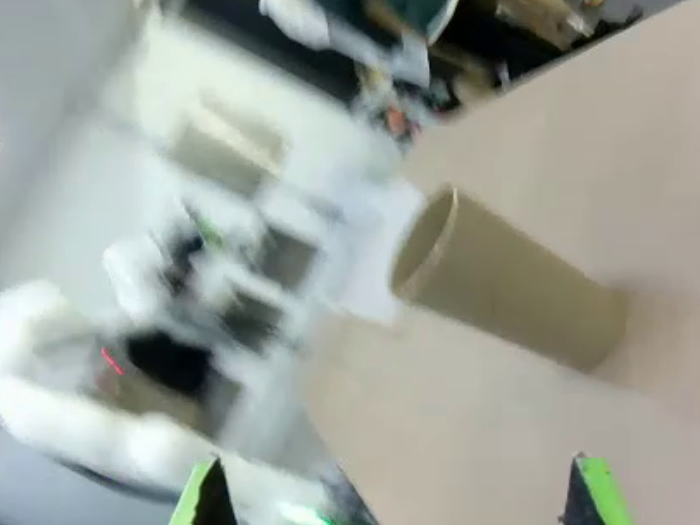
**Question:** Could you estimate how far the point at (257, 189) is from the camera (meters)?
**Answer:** 4.289

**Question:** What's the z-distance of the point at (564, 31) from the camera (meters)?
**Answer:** 2.396

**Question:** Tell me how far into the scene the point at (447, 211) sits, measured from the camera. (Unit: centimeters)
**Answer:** 43.2

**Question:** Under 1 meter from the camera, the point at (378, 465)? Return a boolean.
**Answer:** true

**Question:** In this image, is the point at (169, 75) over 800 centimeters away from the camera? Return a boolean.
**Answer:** false

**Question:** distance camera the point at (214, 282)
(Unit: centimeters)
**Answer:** 421.8

